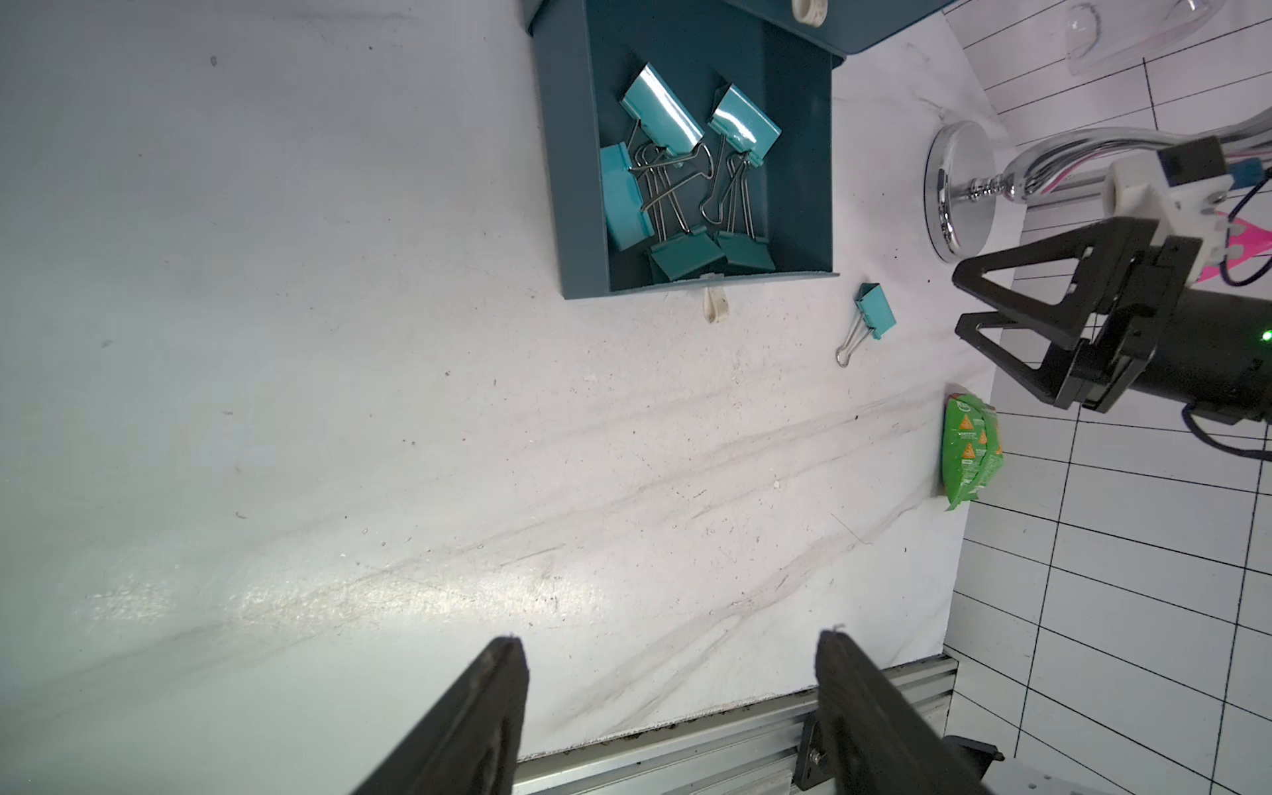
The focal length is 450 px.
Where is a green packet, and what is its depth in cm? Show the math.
Position in the image: (969, 442)
Edge pixels: (972, 395), (972, 499)
Span in pixels = 499 − 395 = 104 px
Actual span ≈ 13.9 cm
Distance = focal length × actual span / span in pixels = 450 × 13.9 / 104 = 60.1 cm
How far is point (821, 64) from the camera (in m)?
0.299
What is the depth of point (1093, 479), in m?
0.637
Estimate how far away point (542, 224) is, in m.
0.255
